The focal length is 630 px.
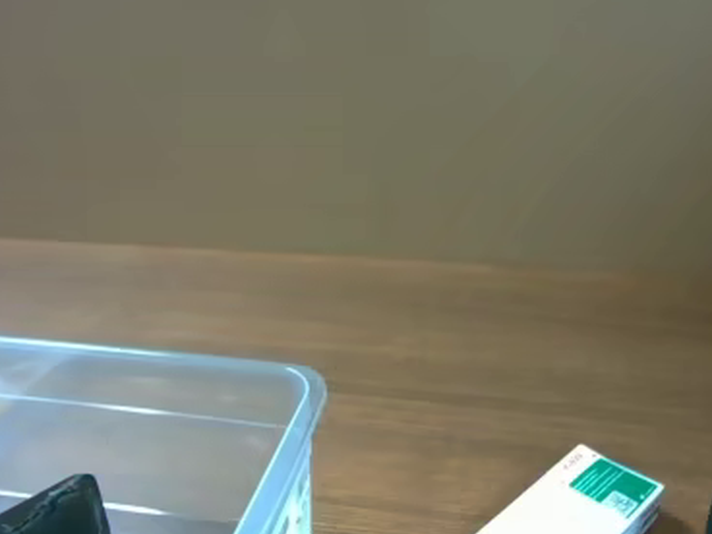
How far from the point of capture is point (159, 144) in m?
0.650

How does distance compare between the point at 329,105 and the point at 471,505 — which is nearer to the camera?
the point at 471,505

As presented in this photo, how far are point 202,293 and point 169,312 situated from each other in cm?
4.1

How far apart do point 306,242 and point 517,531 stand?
0.424 metres

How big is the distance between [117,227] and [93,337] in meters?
0.208

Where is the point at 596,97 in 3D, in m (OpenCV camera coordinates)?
(0.214, -0.150, 0.539)

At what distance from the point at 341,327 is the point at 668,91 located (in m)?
0.349

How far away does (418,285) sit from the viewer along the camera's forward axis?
58.7 cm

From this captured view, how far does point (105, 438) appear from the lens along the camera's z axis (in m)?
0.328

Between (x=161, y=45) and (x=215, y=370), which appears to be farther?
(x=161, y=45)

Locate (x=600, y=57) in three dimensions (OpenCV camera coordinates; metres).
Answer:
(0.212, -0.182, 0.524)

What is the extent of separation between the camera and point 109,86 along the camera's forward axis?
2.083 feet

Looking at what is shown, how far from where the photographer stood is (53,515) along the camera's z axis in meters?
0.084

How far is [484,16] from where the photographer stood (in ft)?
1.745

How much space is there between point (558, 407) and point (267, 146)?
0.375 meters

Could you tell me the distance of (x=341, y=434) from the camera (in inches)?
15.69

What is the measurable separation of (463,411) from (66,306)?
1.215 ft

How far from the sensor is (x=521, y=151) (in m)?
0.574

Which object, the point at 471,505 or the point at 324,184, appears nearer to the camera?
the point at 471,505

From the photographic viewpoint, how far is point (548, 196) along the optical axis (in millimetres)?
587

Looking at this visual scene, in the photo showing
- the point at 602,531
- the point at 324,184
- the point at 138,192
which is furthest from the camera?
the point at 138,192

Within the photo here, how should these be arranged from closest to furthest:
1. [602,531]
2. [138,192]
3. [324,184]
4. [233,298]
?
[602,531] → [233,298] → [324,184] → [138,192]

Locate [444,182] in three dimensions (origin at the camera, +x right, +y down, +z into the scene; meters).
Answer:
(0.086, -0.081, 0.604)
